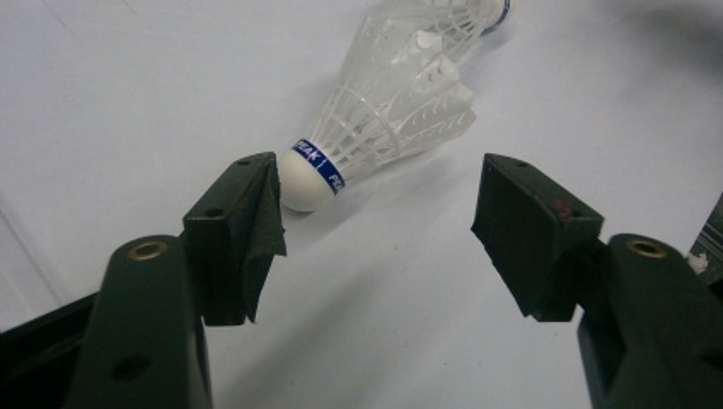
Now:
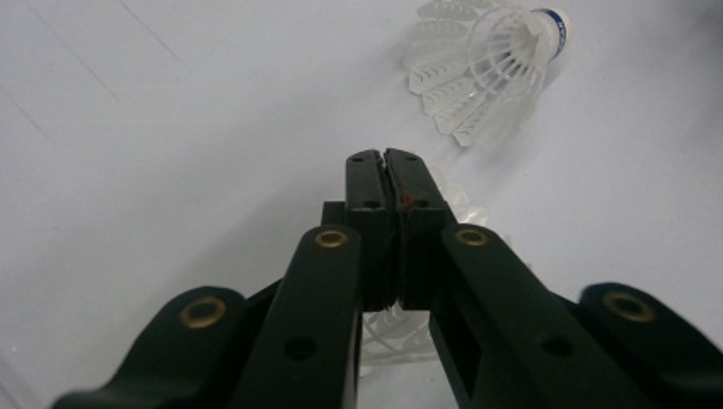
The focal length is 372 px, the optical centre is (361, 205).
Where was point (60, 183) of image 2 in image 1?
[73, 67]
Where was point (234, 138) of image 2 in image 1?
[230, 52]
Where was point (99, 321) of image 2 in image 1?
[89, 171]
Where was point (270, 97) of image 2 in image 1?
[264, 28]
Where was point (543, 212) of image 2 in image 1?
[496, 132]
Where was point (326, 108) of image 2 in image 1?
[311, 40]
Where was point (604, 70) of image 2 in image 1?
[547, 40]
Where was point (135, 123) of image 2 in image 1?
[146, 33]
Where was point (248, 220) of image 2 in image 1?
[234, 110]
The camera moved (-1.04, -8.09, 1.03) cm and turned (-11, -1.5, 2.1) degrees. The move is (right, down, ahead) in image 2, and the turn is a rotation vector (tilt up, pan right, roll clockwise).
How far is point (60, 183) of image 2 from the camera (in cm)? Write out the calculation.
In image 1: (73, 67)
Lens distortion: small
Corrected for the turn = (73, 67) rotated by (11, 1.5, -2.1) degrees = (56, -6)
Shift in y = -6 - 183 = -189 px
Pixels from centre = -6 - 205 = -211 px
Depth = (focal length * move down - pixels from centre * move ahead) / shift = (372 * (-8.09) - (-211) * 1.03) / (-189) = (-3009.48 - (-217.33)) / (-189) = -2792.15 / (-189) = 14.8 cm
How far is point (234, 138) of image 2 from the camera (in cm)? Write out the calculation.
In image 1: (230, 52)
Lens distortion: small
Corrected for the turn = (230, 52) rotated by (11, 1.5, -2.1) degrees = (220, -32)
Shift in y = -32 - 138 = -170 px
Pixels from centre = -32 - 205 = -237 px
Depth = (focal length * move down - pixels from centre * move ahead) / shift = (372 * (-8.09) - (-237) * 1.03) / (-170) = (-3009.48 - (-244.11)) / (-170) = -2765.37 / (-170) = 16.3 cm
